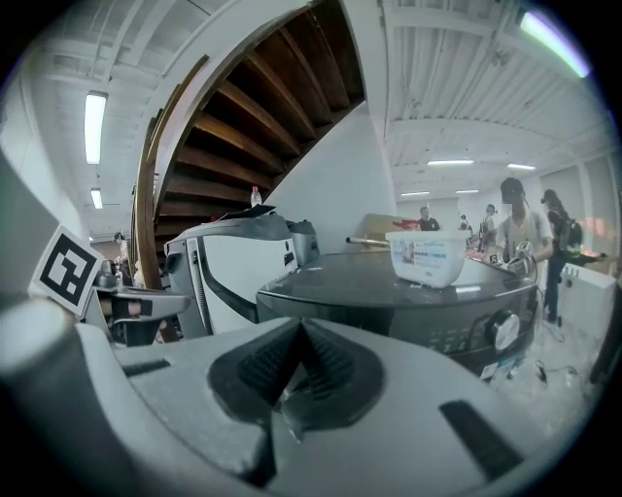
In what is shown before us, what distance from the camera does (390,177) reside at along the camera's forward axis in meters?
1.702

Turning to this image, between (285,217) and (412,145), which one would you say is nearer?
(285,217)

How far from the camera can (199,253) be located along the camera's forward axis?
53.5 cm

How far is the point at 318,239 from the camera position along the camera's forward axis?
5.642 feet

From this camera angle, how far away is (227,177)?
1236mm

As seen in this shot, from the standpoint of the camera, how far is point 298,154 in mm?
1576

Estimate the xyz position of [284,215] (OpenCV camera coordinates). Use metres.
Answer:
(-0.250, -0.404, 1.788)

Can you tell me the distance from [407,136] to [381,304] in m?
3.444

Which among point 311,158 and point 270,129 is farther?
point 311,158

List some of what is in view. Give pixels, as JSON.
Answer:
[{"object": "round knob", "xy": [502, 331]}]

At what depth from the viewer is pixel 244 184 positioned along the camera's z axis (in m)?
1.498

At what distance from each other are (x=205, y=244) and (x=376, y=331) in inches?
24.59

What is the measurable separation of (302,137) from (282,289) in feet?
5.789

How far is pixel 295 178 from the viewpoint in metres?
1.691

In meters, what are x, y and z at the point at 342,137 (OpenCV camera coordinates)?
(0.454, -1.324, 1.476)

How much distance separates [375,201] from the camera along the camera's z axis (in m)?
1.520

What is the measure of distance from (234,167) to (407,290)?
1580 millimetres
